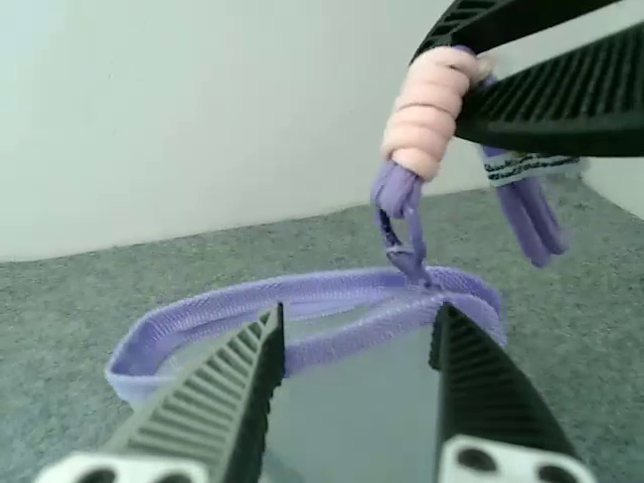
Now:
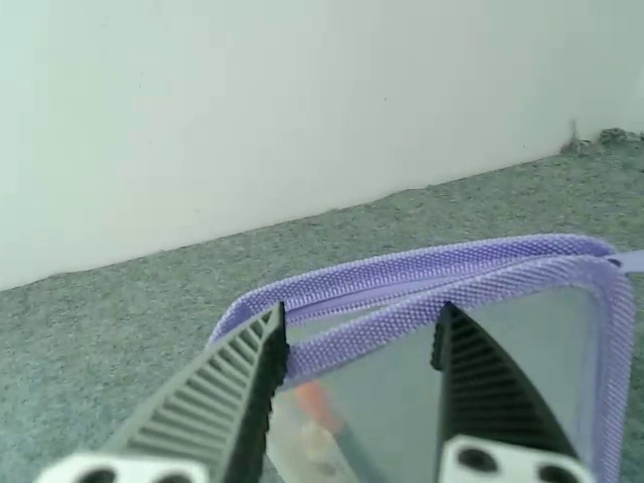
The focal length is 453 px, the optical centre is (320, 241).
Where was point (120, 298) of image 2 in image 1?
[67, 292]
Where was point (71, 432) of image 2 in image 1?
[7, 428]
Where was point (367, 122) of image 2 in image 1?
[330, 138]
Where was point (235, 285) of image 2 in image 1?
[189, 286]
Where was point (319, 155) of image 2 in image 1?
[281, 165]
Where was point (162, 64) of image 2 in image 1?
[132, 61]
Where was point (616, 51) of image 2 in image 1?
hidden
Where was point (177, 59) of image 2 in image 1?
[148, 58]
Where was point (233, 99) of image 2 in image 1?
[201, 102]
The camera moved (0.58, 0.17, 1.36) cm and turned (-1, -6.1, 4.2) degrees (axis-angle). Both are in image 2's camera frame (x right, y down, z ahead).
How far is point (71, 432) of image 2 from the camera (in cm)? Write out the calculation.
In image 1: (7, 428)
Lens distortion: small
Without the rotation = (7, 428) rotated by (1, 6.1, -4.2) degrees = (88, 427)
Shift in x = 88 - 71 = 17 px
Pixels from centre = 88 - 320 = -232 px
Depth = (focal length * move right - pixels from centre * move ahead) / shift = (453 * 0.58 - (-232) * 1.36) / 17 = (262.74 - (-315.52)) / 17 = 578.26 / 17 = 34.0 cm
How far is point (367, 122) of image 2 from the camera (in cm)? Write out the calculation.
In image 1: (330, 138)
Lens distortion: small
Without the rotation = (330, 138) rotated by (1, 6.1, -4.2) degrees = (371, 127)
Shift in y = 127 - 122 = 5 px, too small to triangulate
Estimated depth: about 52.9 cm
